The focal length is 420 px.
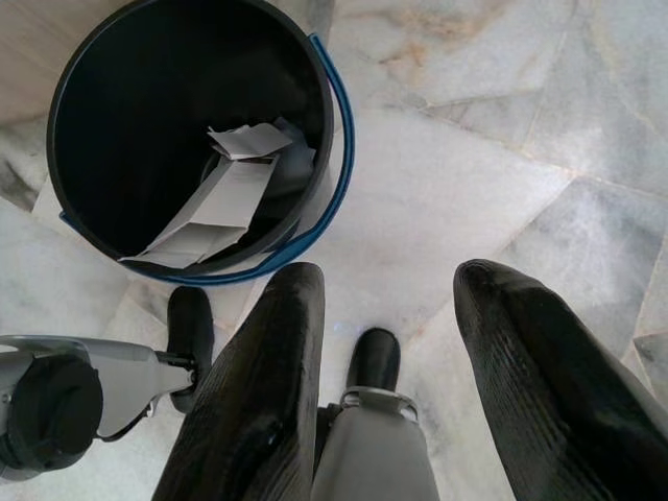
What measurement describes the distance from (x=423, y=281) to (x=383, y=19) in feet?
1.33

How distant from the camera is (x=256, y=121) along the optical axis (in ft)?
1.96

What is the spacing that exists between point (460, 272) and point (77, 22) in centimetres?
47.0

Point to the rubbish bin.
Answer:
[335,125]

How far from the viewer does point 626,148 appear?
598mm

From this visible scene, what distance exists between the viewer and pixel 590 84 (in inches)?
23.94

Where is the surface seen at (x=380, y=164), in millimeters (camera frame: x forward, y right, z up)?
(628, 71, 125)

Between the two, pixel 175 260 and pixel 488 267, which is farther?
pixel 175 260

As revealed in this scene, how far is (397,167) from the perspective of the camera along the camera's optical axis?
2.053 feet

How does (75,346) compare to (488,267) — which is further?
(75,346)

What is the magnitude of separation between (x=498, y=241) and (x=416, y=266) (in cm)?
12.3

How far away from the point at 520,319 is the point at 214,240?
0.35 m

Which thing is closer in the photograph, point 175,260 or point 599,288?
point 175,260

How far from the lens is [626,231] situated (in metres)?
0.59

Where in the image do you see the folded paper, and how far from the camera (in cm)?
[214,208], 42.3 cm

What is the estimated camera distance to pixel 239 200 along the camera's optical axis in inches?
17.50

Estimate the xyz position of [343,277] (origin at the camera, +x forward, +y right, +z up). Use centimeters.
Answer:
(62.4, 1.6, -4.3)

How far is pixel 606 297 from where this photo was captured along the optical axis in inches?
23.29

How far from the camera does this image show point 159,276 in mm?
395
